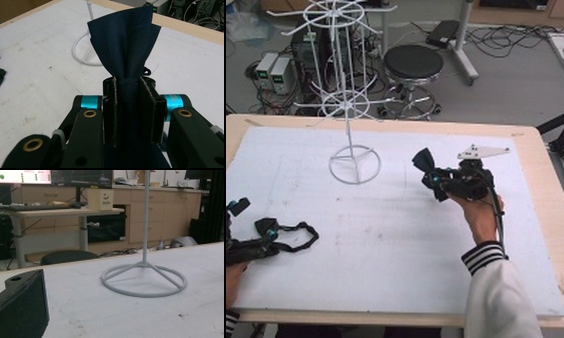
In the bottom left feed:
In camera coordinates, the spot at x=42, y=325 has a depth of 8.9 centimeters.
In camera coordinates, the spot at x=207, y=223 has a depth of 149.8 centimeters.
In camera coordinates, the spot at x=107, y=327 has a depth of 23.5 centimeters.
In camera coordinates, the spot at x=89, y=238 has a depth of 284.2 centimeters.
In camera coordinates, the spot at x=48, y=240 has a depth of 196.9 centimeters.
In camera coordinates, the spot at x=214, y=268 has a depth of 42.8 centimeters.
